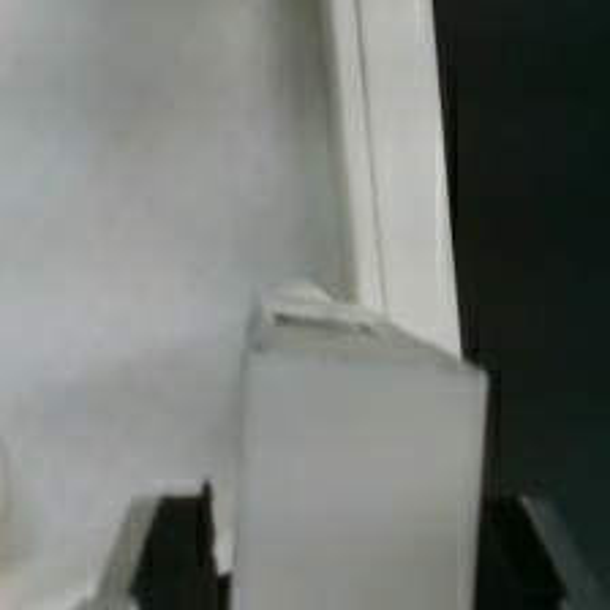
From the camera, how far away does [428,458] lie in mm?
62

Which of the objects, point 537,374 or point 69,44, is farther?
point 537,374

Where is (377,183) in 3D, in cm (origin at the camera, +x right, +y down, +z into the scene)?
(1.9, -1.9, 12.3)

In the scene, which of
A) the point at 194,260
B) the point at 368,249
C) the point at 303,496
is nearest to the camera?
the point at 303,496

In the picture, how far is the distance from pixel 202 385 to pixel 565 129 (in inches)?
5.44

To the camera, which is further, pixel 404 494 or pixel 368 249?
pixel 368 249

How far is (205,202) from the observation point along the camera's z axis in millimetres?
145

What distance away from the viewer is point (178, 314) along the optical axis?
0.478 ft

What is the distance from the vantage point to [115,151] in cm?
14.1

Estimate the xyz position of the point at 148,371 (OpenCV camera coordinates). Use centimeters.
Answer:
(-5.4, 1.4, 14.6)

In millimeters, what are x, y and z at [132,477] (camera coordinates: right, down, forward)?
(-60, 34, 147)

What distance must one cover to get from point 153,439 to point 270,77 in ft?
0.26

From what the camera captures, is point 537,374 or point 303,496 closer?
point 303,496

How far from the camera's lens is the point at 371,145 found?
4.82 inches

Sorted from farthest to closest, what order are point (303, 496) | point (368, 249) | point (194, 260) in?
1. point (194, 260)
2. point (368, 249)
3. point (303, 496)

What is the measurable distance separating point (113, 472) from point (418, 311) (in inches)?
4.14

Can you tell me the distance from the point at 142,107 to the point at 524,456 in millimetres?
151

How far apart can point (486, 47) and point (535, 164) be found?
3.0 centimetres

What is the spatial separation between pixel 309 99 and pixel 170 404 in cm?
7.5

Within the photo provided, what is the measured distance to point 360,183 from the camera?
12.3 cm

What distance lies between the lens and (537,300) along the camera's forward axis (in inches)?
6.19

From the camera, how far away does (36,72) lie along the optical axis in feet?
0.45

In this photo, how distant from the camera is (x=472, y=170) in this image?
15.2 centimetres
